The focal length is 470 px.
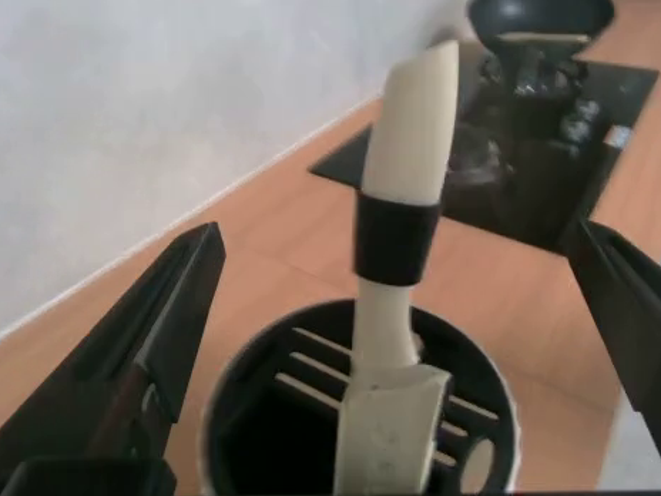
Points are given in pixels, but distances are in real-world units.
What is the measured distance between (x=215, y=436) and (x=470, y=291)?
397 millimetres

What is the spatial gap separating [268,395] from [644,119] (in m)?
0.91

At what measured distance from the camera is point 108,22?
527mm

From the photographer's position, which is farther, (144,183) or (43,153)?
(144,183)

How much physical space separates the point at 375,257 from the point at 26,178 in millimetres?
506

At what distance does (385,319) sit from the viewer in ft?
0.53

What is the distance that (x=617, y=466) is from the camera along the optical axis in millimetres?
1082

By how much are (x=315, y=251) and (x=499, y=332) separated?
254mm

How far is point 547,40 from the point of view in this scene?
864mm

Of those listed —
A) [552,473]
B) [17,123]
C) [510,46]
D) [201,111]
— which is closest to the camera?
[552,473]

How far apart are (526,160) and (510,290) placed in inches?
11.81

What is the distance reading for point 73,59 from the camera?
20.14 inches

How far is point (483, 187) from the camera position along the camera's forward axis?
27.15 inches

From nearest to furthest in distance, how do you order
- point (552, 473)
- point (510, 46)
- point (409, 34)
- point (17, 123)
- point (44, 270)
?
point (552, 473), point (17, 123), point (44, 270), point (510, 46), point (409, 34)

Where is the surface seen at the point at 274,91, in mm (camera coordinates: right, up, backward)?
(-94, 262, -785)

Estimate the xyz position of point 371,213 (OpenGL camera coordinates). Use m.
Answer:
(0.013, 0.011, -0.150)

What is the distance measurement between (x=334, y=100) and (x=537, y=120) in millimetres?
394

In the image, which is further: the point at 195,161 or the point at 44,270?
the point at 195,161

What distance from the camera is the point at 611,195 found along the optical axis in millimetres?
648

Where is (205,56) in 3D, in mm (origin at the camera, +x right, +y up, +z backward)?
(-171, 264, -649)

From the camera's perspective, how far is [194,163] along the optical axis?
27.50 inches

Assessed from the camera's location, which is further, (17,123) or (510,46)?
(510,46)

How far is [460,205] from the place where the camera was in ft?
2.15
